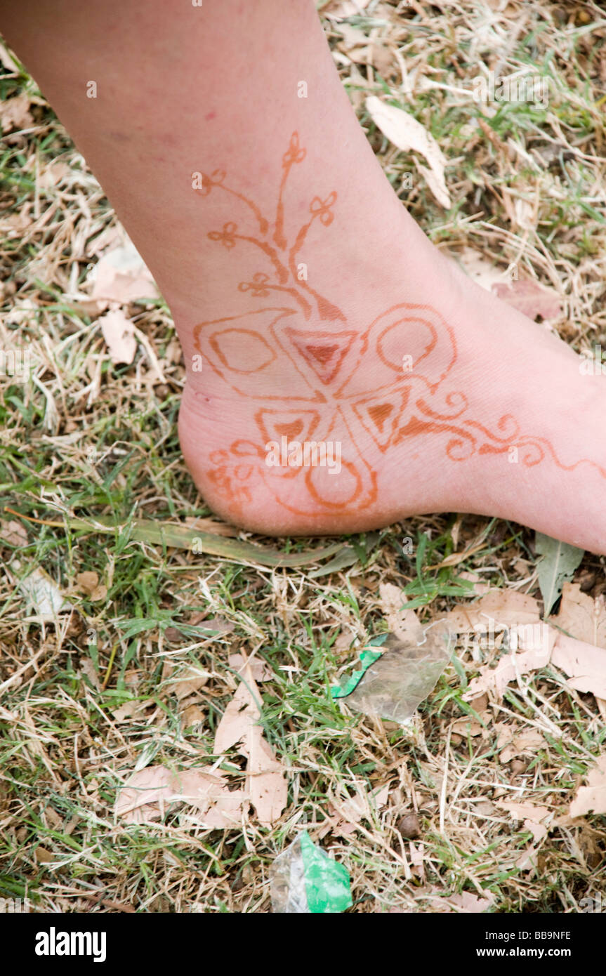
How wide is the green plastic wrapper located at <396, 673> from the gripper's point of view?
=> 3.1 cm
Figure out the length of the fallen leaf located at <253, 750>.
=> 5.9 cm
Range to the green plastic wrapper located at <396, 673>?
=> 44.5 cm
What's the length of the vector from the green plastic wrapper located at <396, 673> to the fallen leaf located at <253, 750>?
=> 6.1 cm
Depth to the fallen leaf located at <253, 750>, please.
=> 44.0 cm
